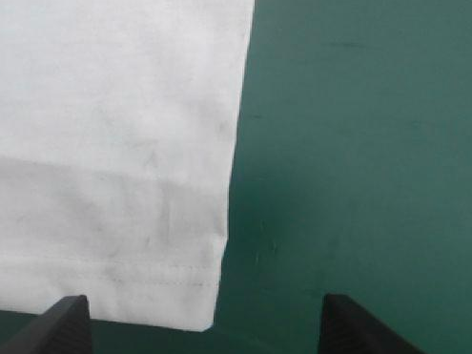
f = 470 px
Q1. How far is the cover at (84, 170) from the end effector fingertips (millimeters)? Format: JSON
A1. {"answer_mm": 72}

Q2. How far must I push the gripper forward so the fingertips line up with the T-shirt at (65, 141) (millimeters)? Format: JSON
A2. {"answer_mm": 54}

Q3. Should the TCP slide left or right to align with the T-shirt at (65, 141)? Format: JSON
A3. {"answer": "left"}

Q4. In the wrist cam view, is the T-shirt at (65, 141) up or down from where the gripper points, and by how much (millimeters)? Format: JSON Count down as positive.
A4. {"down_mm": -37}

